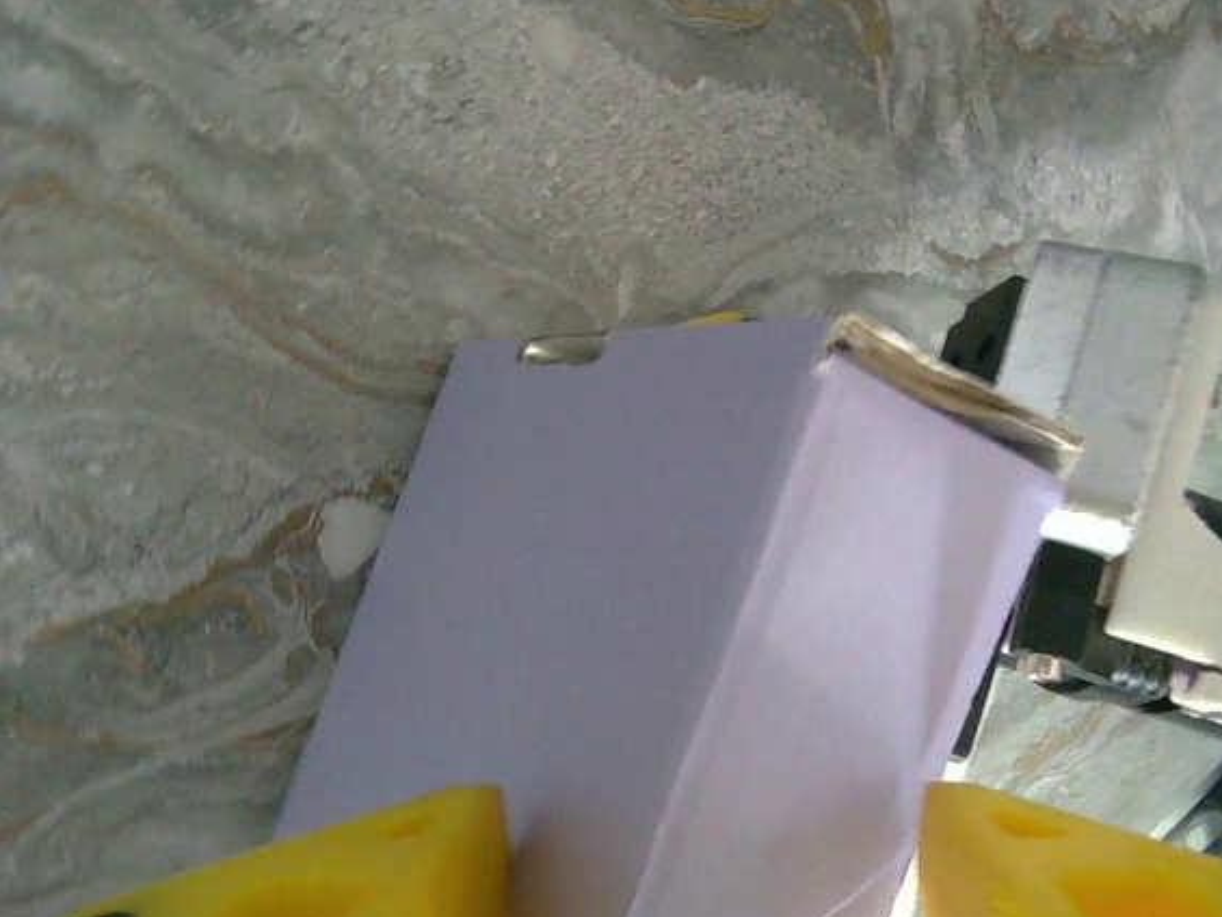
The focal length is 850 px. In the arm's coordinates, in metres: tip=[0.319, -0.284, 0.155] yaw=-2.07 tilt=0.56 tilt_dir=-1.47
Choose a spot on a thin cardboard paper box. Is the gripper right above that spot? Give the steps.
Thin cardboard paper box: pixel (691, 593)
Spot straight below the gripper: (710, 833)
Offset right in the picture ≈ -0.002 m
Offset up in the picture ≈ 0.027 m
Picture right, in the arm's axes = (cos(yaw), sin(yaw)) = (cos(-2.07), sin(-2.07)) = (-0.479, -0.878)
Picture up, in the arm's axes = (-sin(yaw), cos(yaw)) = (0.878, -0.479)
Move = offset right × picture right + offset up × picture up = -0.002 × (-0.479, -0.878) + 0.027 × (0.878, -0.479) = (0.025, -0.011) m
New position = tip + move = (0.319, -0.284) + (0.025, -0.011) = (0.344, -0.295) m
Distance to move = √(0.025² + (-0.011)²) = 0.027 m
Lined up (within 0.02 m)? 0.027 ≥ 0.02, so no
